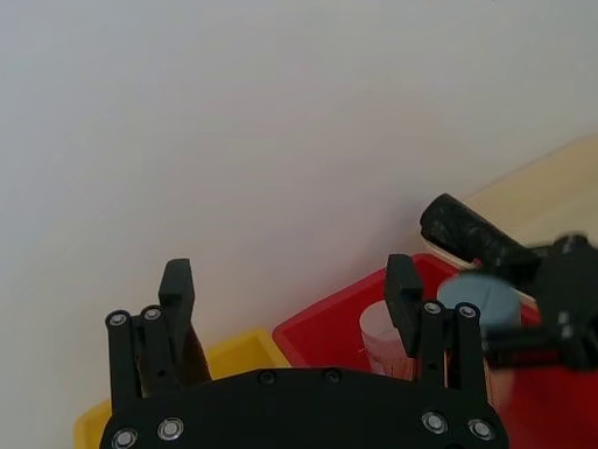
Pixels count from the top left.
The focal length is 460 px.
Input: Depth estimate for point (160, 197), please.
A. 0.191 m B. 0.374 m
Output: B
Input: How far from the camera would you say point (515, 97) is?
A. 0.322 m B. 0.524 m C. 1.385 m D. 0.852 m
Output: B
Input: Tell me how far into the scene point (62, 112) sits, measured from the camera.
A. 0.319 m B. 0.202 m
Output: A
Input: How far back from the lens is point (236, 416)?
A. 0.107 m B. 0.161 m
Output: A
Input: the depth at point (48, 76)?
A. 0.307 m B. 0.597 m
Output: A
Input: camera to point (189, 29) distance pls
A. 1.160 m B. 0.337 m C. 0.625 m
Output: B
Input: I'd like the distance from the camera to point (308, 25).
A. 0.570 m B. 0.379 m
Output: B
